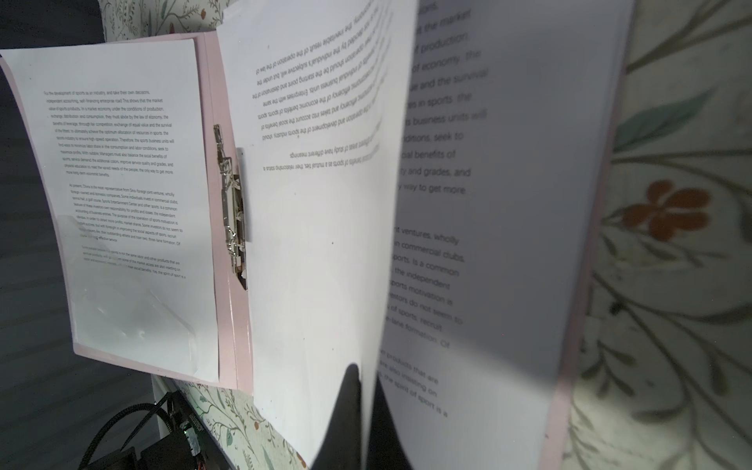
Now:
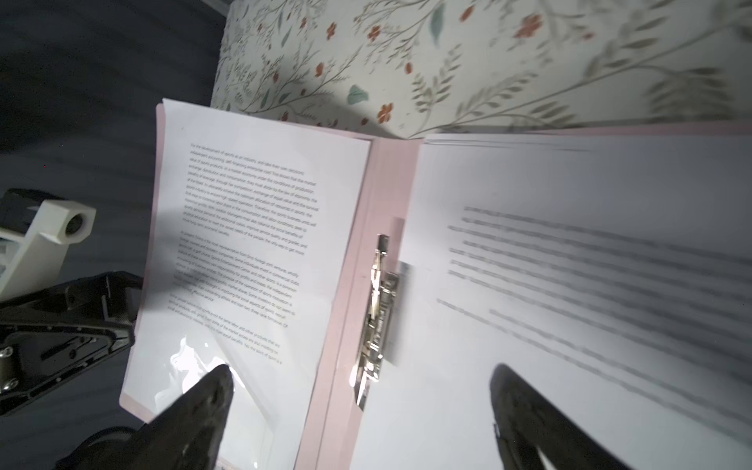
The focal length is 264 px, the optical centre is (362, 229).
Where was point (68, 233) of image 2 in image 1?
moved
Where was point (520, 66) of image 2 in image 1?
out of view
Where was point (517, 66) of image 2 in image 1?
out of view
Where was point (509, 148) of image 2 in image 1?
out of view
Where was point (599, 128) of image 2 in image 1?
out of view
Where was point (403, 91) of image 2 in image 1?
out of view
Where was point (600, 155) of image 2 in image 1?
out of view
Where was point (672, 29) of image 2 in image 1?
out of view
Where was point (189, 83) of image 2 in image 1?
hidden
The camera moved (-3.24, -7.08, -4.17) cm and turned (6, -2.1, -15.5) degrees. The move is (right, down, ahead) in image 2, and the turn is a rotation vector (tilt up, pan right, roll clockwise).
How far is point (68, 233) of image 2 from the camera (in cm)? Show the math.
Match in image 1: it moved, so can't triangulate
Depth ≈ 23.6 cm
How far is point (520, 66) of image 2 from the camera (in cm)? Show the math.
Match in image 1: out of view, so can't triangulate
Depth ≈ 15.9 cm
